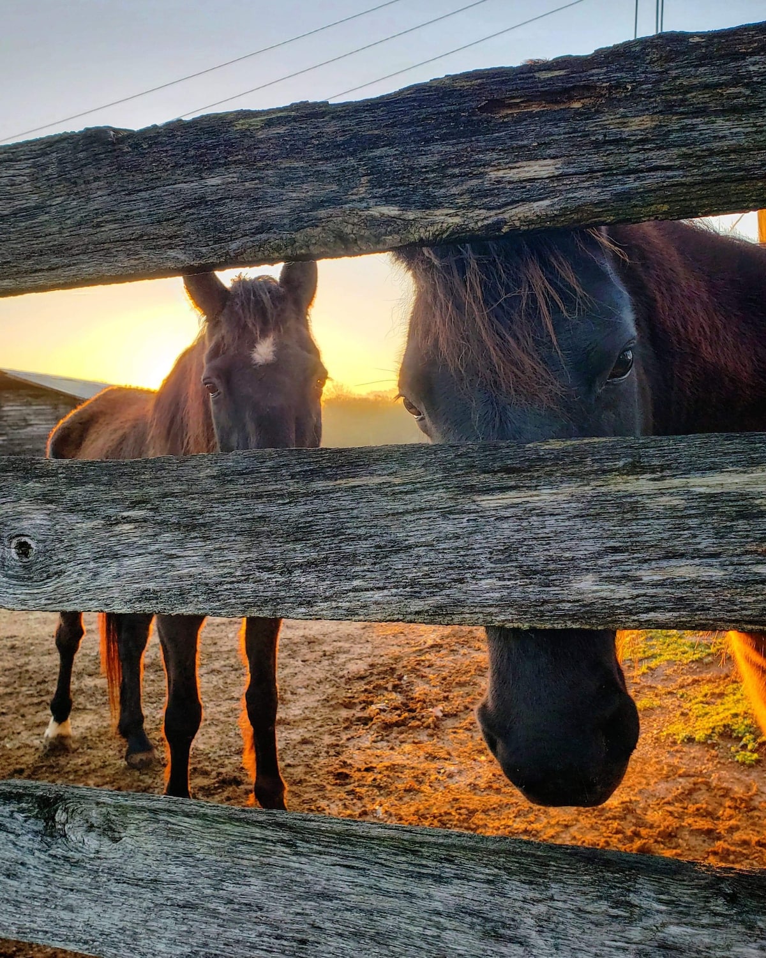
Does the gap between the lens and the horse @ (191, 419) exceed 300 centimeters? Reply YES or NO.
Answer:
NO.
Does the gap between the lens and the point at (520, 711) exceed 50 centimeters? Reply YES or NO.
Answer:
YES.
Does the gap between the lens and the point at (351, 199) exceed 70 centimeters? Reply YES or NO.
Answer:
YES.
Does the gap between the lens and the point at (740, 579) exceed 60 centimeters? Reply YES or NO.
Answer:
YES.
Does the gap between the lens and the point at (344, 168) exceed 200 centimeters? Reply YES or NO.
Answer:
NO.
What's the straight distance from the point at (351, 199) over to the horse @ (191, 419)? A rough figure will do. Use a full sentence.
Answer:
The distance from the point at (351, 199) to the horse @ (191, 419) is 137 centimeters.
